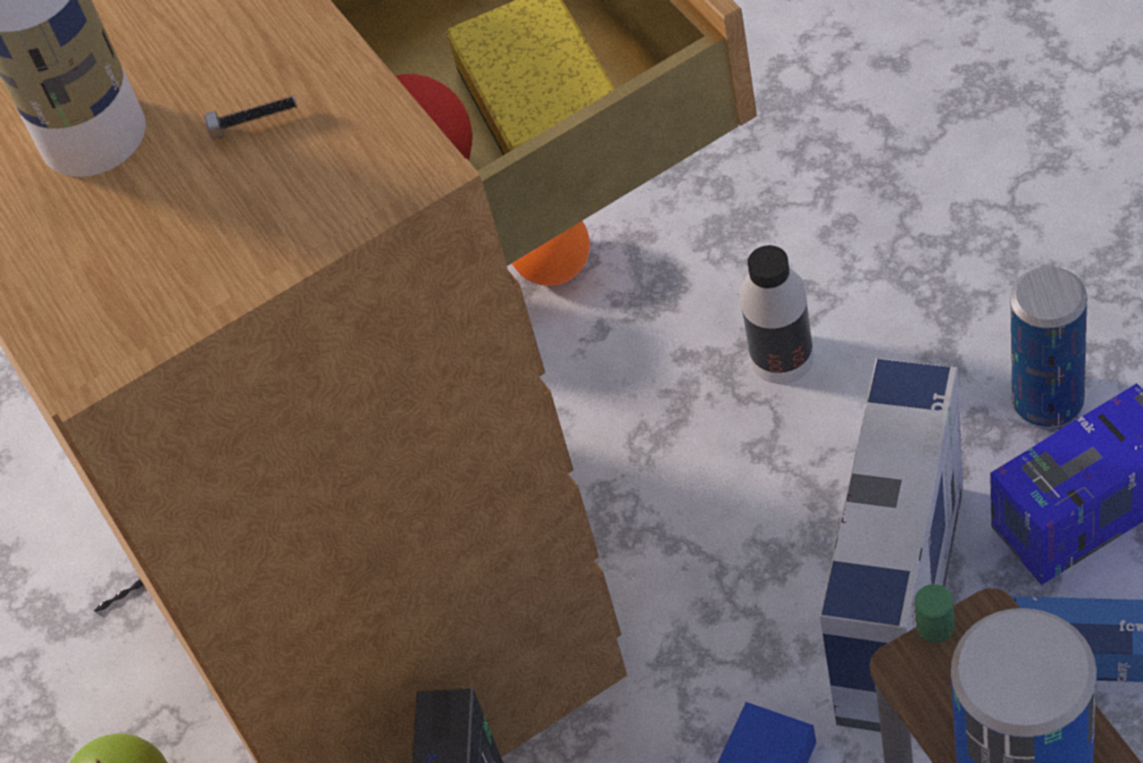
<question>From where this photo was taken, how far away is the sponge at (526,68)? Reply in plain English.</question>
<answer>Approximately 1.40 meters.</answer>
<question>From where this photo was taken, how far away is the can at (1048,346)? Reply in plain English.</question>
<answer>Approximately 1.69 meters.</answer>
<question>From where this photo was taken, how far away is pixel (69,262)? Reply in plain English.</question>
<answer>Approximately 1.28 meters.</answer>
